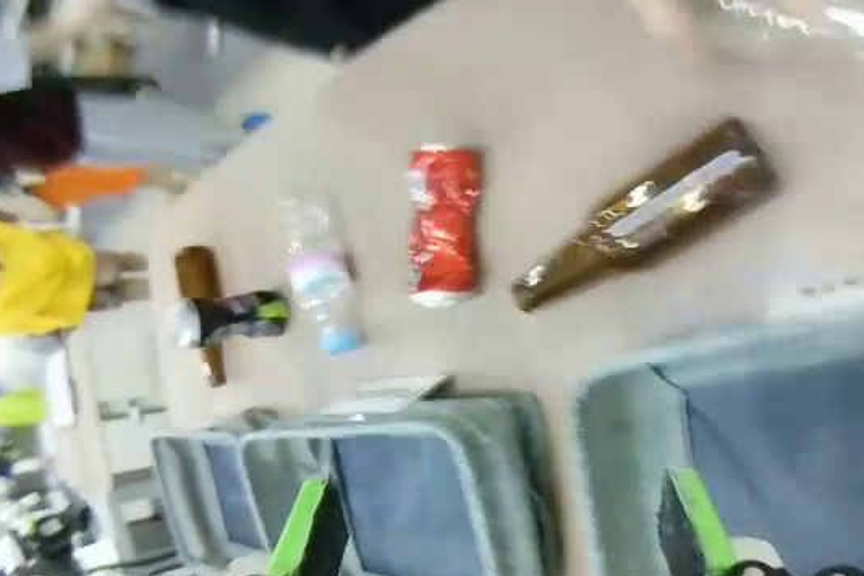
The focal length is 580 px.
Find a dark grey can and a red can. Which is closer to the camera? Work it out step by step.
Dark grey can: pixel (235, 319), depth ≈ 59.6 cm
Red can: pixel (445, 222), depth ≈ 45.0 cm
Comparison: 45.0 < 59.6
Closer to the camera: red can
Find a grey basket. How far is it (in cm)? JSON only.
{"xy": [630, 408], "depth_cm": 37.7}
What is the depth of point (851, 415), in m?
0.301
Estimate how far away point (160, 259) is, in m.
0.881
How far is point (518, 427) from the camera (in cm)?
42.7
